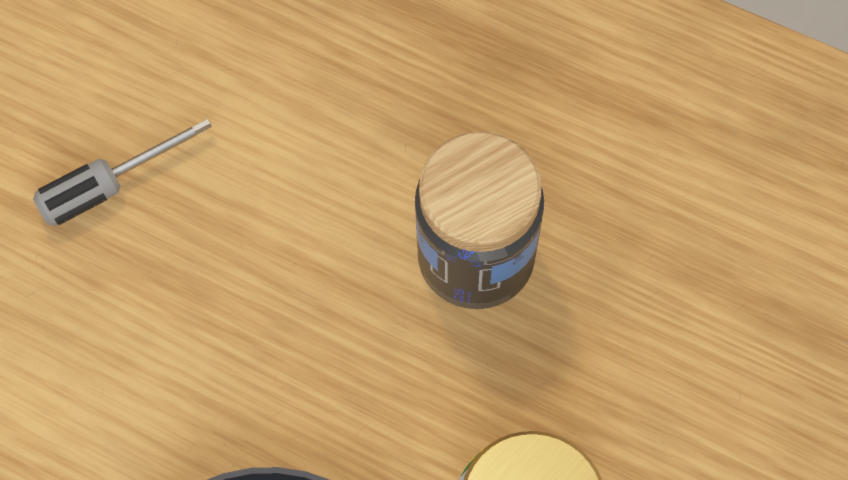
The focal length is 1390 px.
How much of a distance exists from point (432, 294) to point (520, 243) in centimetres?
9.3

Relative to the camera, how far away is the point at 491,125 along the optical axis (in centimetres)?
79.5

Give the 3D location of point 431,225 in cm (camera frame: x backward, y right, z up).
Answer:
(-67.5, 0.4, 0.7)

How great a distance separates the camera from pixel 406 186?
0.782 m

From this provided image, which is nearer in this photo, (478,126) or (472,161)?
(472,161)

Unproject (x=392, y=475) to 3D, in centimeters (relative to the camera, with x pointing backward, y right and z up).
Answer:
(-72.4, -1.6, -12.3)

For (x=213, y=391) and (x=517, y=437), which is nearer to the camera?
(x=517, y=437)

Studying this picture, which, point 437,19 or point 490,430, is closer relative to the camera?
point 490,430

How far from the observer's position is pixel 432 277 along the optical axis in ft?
2.406

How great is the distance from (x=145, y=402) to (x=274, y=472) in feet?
0.313

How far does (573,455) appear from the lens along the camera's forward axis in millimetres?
611

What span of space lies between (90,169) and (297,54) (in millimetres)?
139

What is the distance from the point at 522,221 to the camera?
665mm

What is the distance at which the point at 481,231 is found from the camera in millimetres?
664

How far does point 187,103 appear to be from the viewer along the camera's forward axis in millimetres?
803

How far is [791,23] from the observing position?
1.699 meters

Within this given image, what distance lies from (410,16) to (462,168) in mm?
177

